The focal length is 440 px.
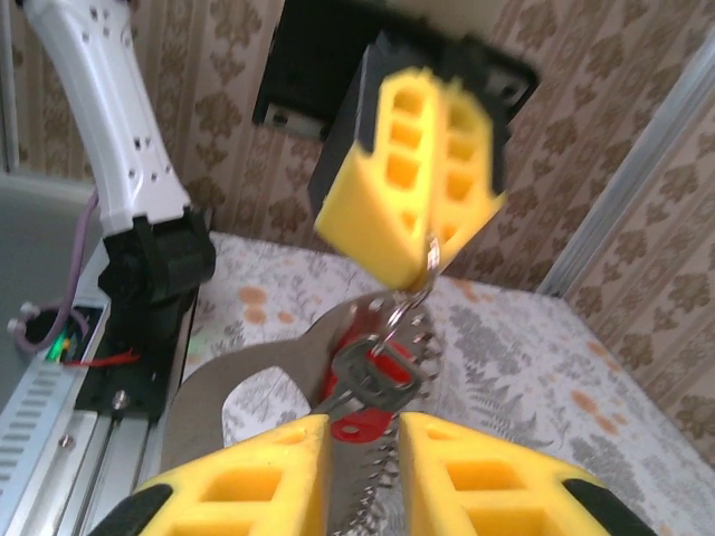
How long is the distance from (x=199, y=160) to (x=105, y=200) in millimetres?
332

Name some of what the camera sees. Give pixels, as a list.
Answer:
- grey keyring (374, 376)

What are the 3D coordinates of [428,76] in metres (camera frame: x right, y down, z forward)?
(0.022, -0.061, 0.140)

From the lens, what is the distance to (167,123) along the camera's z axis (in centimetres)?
63.9

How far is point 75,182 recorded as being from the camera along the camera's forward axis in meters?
0.65

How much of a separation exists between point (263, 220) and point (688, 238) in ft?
2.38

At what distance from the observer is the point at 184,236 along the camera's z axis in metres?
0.39

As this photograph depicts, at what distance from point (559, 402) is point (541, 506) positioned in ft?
2.06

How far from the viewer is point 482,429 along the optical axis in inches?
20.35

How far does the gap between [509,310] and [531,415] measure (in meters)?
0.25

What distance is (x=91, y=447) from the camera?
35.1cm

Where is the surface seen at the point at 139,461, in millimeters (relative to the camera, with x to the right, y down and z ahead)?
(-182, 160, 355)

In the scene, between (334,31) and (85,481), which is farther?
(85,481)

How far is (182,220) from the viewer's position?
397 mm

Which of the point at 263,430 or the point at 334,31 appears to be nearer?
the point at 334,31

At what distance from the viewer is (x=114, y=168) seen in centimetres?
36.0

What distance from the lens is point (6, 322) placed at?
1.376ft

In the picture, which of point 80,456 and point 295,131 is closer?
point 295,131
